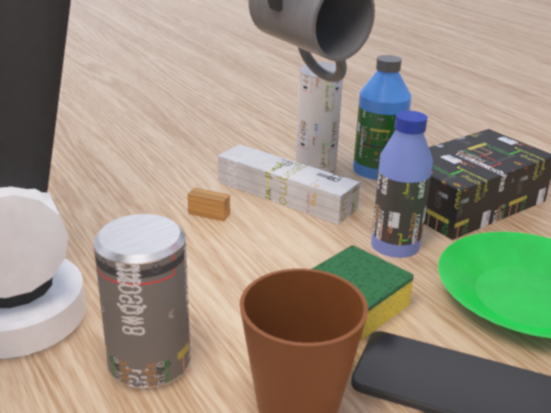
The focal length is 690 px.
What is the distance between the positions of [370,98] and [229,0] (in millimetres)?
1050

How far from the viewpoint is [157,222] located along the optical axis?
51.4cm

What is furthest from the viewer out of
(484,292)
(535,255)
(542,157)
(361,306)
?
(542,157)

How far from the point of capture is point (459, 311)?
629mm

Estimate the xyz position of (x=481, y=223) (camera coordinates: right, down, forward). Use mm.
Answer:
(228, 19, 759)

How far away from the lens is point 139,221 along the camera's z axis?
514 mm

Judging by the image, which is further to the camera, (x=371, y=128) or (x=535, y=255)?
(x=371, y=128)

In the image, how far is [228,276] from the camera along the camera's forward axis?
66.8cm

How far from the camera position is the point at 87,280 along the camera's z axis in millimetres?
656

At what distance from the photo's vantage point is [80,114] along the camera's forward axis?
1.04 metres

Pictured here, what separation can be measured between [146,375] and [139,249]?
0.11 metres

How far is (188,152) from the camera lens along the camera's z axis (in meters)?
0.92

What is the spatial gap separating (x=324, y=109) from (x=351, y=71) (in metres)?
0.46

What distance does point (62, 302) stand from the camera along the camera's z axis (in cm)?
56.8

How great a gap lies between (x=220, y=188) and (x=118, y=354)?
349 mm

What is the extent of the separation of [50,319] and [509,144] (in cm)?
55.7

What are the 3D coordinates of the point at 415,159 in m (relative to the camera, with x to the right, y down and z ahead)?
(0.134, -0.045, 0.658)

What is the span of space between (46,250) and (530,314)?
1.384 feet

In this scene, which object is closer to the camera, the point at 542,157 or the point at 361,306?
the point at 361,306

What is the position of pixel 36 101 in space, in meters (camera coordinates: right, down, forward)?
(-0.172, -0.076, 0.497)

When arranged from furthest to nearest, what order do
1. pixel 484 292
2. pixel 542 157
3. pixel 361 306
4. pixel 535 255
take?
pixel 542 157
pixel 535 255
pixel 484 292
pixel 361 306

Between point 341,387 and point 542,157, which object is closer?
point 341,387

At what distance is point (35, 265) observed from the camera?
536 millimetres
